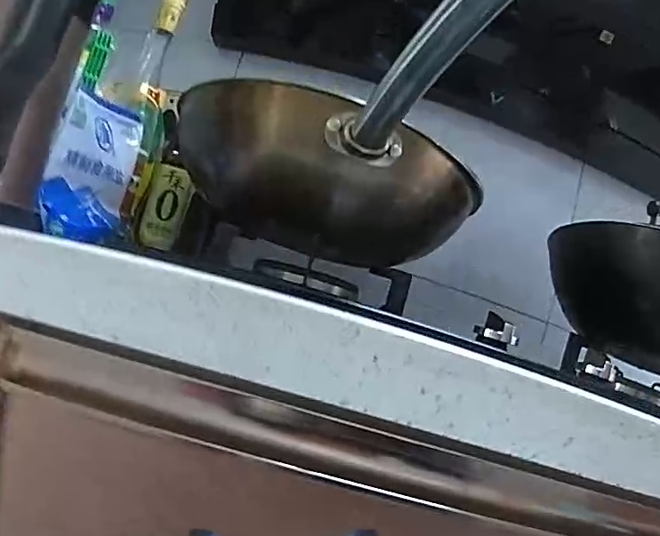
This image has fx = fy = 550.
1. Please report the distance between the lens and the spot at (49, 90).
37.2 cm
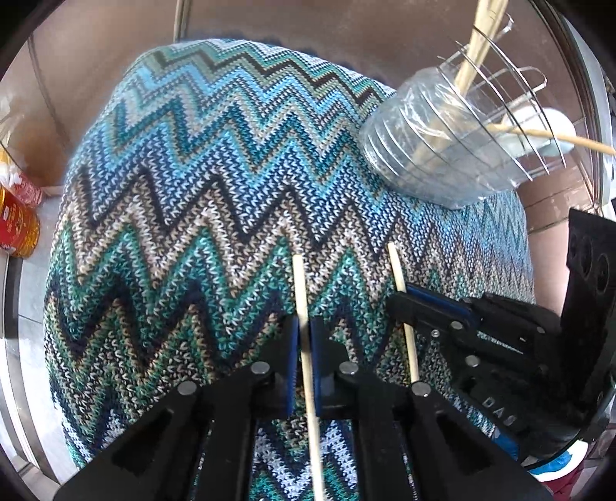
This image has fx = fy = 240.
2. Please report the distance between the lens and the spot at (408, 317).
12.6 cm
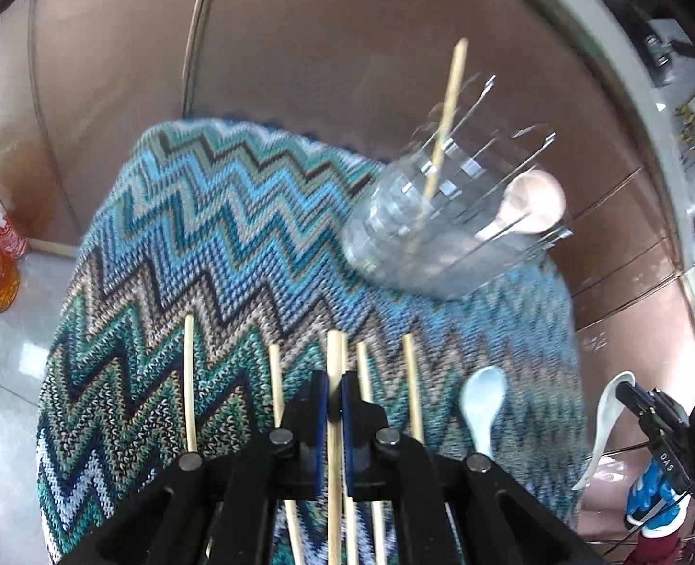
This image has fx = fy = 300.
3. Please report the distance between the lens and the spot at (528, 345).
30.0 cm
